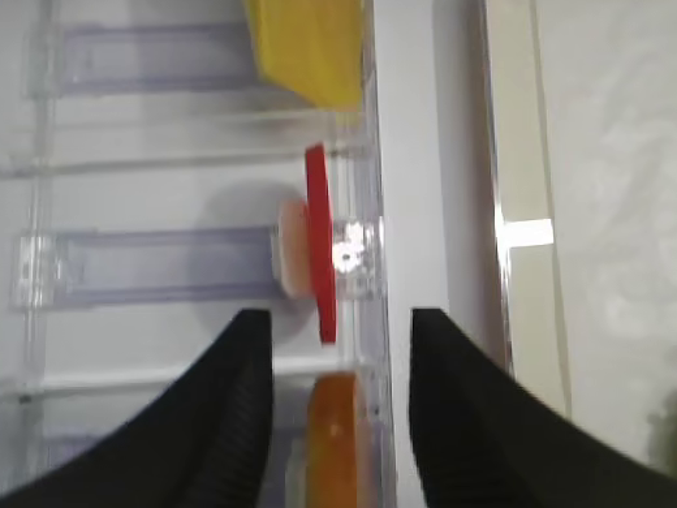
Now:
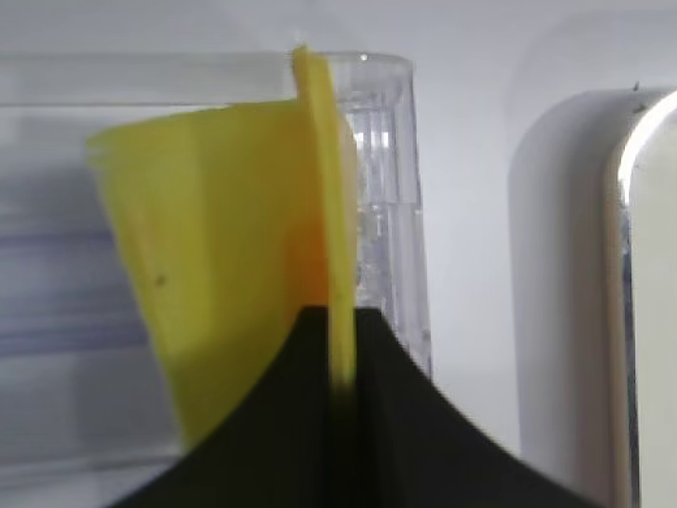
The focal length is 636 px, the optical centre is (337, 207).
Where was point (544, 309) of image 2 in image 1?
[454, 85]
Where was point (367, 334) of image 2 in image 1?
on the gripper
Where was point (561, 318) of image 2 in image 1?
[464, 90]
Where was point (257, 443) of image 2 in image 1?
on the gripper
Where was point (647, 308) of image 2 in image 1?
[515, 84]
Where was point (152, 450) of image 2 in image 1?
[228, 153]
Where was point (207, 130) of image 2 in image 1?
out of view
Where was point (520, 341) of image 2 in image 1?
[440, 103]
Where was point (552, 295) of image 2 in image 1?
[459, 77]
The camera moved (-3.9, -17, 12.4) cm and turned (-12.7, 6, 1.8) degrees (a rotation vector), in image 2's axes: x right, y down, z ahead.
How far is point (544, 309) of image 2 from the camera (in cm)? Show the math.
Match in image 1: (454, 85)
Lens distortion: small
Corrected for the turn = (454, 85) rotated by (12.7, -6, -1.8) degrees = (385, -70)
Disparity in y = -70 - 309 = -379 px
Pixels from centre = -70 - 207 = -277 px
Depth = (focal length * move down - pixels from centre * move ahead) / disparity = (636 * (-17) - (-277) * 12.4) / (-379) = (-10812 - (-3434.8)) / (-379) = -7377.2 / (-379) = 19.5 cm
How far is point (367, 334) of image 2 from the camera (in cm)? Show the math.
Match in image 1: it moves with the camera, so can't triangulate
Depth by eye: about 10.4 cm
